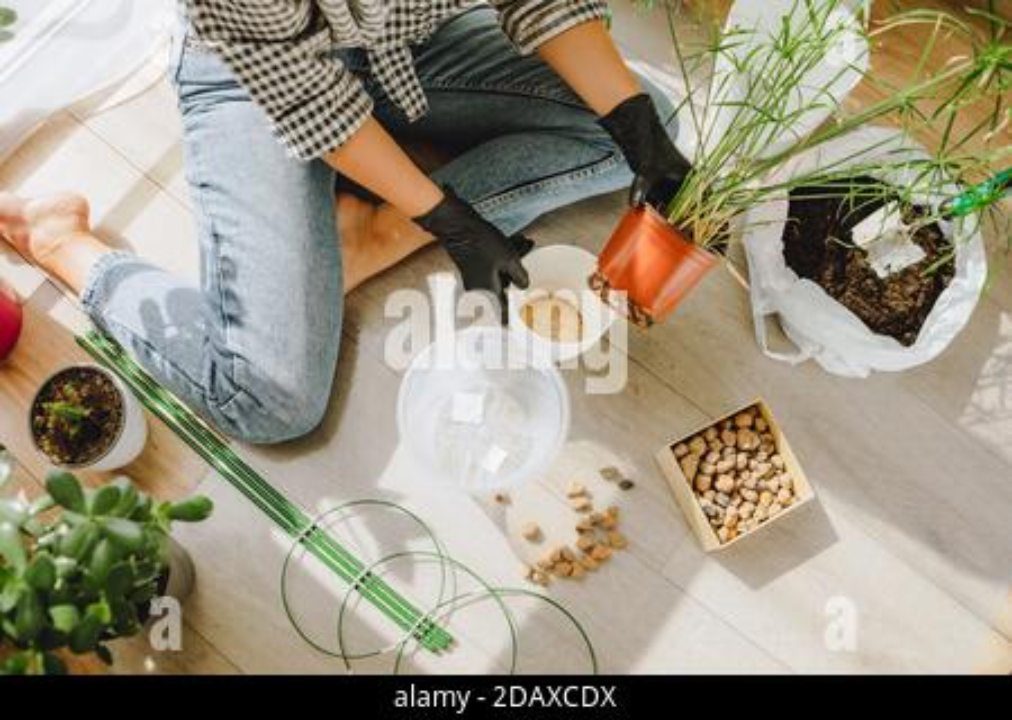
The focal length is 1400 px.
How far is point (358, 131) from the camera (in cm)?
152.7
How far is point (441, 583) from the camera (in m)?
1.687
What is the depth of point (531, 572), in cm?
168.5
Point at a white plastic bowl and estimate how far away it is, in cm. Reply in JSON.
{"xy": [482, 412], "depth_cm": 171.3}
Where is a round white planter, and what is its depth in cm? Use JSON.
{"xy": [565, 286], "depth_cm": 173.4}
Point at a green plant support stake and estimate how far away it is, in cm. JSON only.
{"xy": [261, 493], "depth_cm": 168.8}
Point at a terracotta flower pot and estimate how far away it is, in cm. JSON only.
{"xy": [653, 262], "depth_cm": 157.9}
